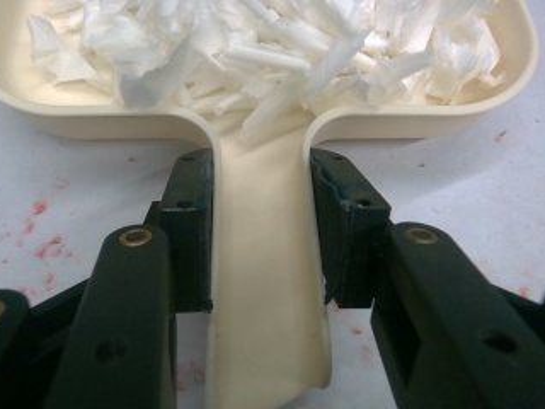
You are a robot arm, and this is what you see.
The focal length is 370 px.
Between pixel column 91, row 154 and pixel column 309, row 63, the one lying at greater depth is pixel column 91, row 154.
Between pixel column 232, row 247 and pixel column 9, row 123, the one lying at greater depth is pixel column 9, row 123.
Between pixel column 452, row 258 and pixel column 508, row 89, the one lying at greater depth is pixel column 508, row 89.
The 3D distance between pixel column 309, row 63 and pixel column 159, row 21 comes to 4.3cm.
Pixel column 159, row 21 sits 9.9cm from the camera.
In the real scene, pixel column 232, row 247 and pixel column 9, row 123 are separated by 9.2cm, point to point.
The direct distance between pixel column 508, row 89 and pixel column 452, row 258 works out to 6.8cm.
